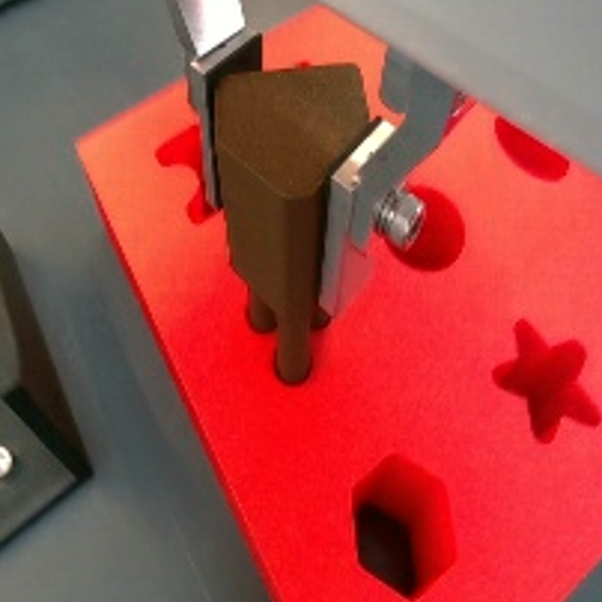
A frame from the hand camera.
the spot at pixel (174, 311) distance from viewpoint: 18.2 centimetres
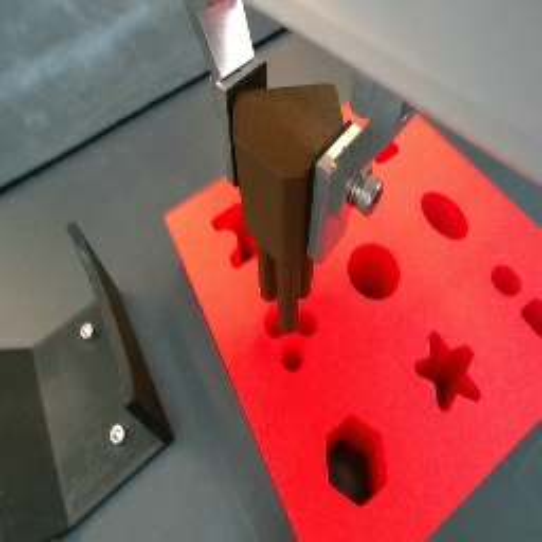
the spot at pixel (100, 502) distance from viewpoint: 22.0 centimetres
